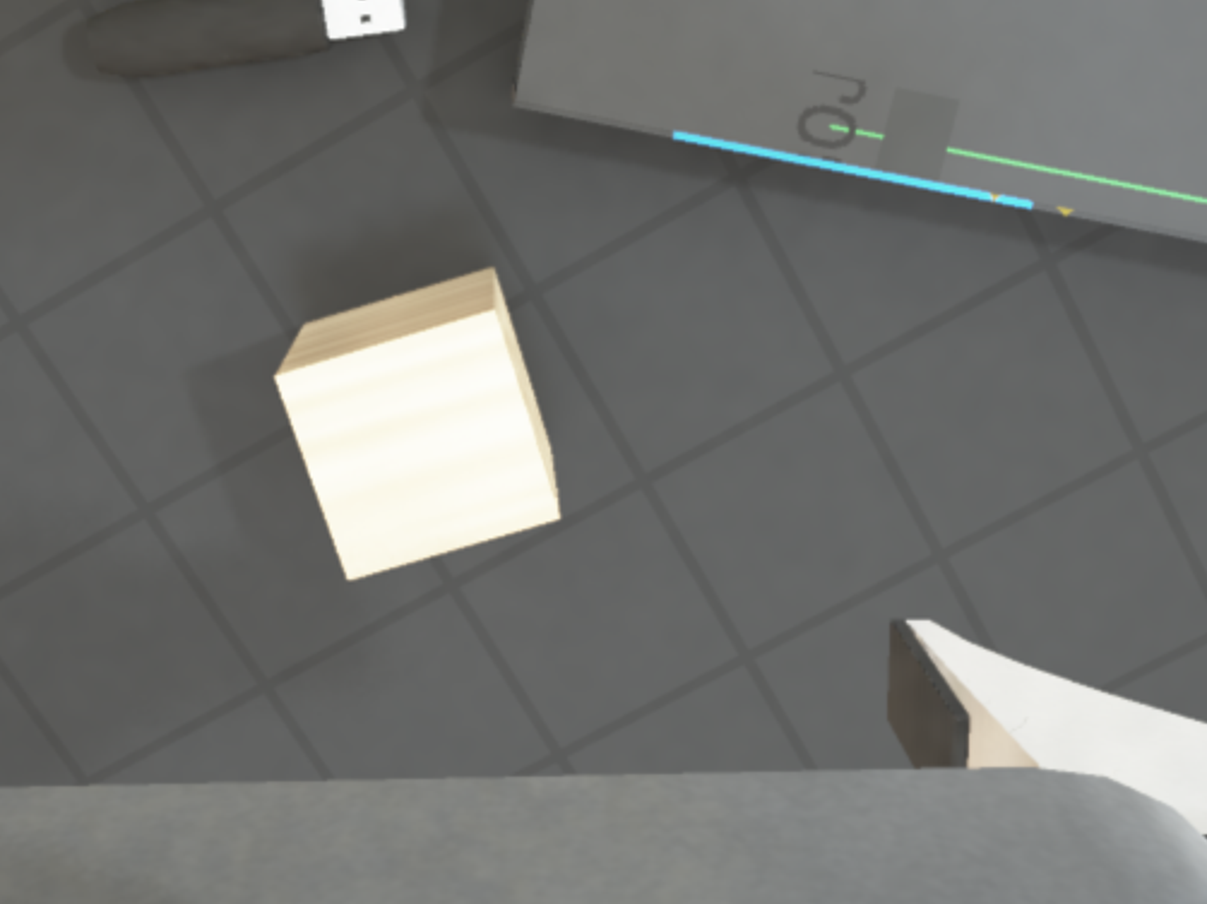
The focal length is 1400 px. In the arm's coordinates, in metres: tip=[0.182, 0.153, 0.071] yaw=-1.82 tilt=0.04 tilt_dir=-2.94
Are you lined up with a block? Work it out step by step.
Block: at (419, 424)
Spot straight below the gripper: (415, 444)
Gap right in the image ≈ 0.001 m
Gap up in the image ≈ 0.003 m
Image right, in the arm's axes = (cos(yaw), sin(yaw)) = (cos(-1.82), sin(-1.82)) = (-0.247, -0.969)
Image up, in the arm's axes = (-sin(yaw), cos(yaw)) = (0.969, -0.247)
Move = gap right · image right + gap up · image up = 0.001 · (-0.247, -0.969) + 0.003 · (0.969, -0.247) = (0.003, -0.002) m
New position = tip + move = (0.182, 0.153) + (0.003, -0.002) = (0.185, 0.151) m
Length of the move = √(0.003² + (-0.002)²) = 0.004 m
Lined up (within 0.02 m)? 0.004 < 0.02, so yes
